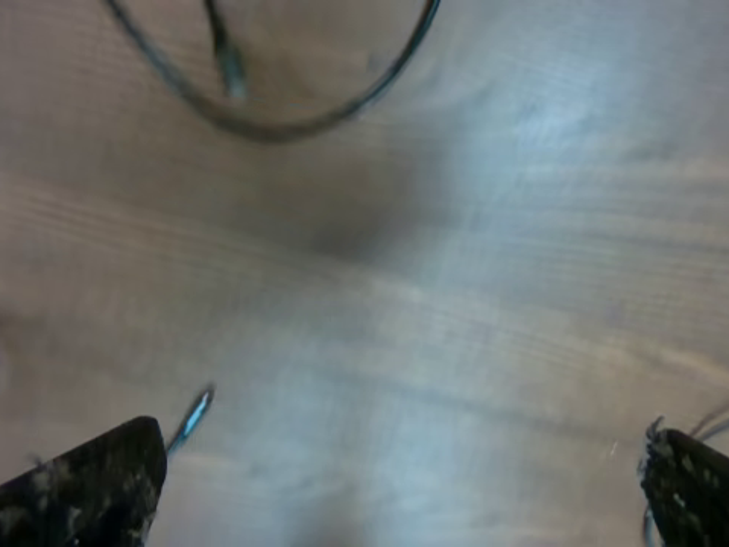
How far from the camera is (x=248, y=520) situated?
1.224 feet

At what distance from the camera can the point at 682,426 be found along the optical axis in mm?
326

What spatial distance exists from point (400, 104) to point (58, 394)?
0.294 metres

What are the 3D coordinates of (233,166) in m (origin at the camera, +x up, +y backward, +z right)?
(0.062, -0.296, -0.075)

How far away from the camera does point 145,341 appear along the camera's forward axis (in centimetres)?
33.4

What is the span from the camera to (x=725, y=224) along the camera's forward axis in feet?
0.929

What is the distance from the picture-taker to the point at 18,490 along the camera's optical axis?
0.225ft

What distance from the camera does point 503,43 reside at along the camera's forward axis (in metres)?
0.264

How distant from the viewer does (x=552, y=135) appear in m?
0.276

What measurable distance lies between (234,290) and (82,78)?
144 mm

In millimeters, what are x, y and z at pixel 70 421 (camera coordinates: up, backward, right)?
(-101, -356, -200)

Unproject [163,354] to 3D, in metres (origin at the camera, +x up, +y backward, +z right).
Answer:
(-0.053, -0.336, -0.130)

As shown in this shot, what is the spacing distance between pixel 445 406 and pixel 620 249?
0.503 ft

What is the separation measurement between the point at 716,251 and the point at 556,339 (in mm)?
113

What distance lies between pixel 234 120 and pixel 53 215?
12.6cm

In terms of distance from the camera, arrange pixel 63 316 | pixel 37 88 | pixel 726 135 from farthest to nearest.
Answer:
pixel 63 316
pixel 37 88
pixel 726 135

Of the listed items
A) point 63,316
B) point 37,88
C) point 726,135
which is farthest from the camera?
point 63,316

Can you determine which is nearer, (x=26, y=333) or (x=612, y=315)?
(x=612, y=315)

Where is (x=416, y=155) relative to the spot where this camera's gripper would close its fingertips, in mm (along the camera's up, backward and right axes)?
(102, -191, 22)

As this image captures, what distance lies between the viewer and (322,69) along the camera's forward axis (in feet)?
0.905

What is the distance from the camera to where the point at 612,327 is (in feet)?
1.012

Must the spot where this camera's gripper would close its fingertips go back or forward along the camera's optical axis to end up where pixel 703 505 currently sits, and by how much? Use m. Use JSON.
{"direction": "back", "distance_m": 0.021}

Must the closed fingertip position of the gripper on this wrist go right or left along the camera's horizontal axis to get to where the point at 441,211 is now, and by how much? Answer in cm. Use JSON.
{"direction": "right", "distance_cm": 3.8}

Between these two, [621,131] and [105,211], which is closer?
[621,131]

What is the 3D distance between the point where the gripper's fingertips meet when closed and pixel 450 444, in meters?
0.267

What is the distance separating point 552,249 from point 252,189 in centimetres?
18.5
